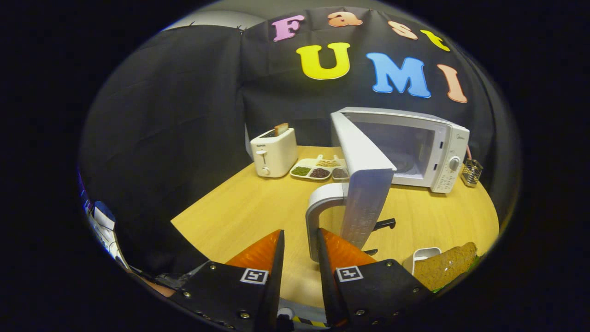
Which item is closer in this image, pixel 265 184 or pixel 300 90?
pixel 265 184

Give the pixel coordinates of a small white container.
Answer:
[421,256]

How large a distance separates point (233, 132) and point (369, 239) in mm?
1014

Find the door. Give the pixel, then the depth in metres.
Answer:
[364,184], 0.094 metres

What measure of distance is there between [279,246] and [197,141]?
0.881m

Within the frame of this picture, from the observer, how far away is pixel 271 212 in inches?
15.58

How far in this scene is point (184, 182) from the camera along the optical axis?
2.256ft

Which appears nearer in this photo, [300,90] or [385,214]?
[385,214]

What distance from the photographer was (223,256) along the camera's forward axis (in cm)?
26.2

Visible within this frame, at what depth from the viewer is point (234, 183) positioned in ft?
1.913

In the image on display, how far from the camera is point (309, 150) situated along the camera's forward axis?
0.819 m

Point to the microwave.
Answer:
(415,147)

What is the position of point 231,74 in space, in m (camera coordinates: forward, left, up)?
(0.734, 0.457, 0.757)

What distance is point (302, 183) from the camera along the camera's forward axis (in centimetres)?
51.7

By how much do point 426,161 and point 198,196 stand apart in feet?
3.708

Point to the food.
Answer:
(445, 265)

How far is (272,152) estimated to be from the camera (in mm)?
515

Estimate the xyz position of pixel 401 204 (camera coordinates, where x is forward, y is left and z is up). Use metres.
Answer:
(0.336, -0.279, -0.103)

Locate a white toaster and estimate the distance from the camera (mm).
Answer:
(273,152), 514 mm

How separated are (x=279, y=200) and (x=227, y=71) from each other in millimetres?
996

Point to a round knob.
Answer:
(454,163)

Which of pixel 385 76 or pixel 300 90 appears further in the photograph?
pixel 300 90

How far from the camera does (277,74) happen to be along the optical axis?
2.428 ft
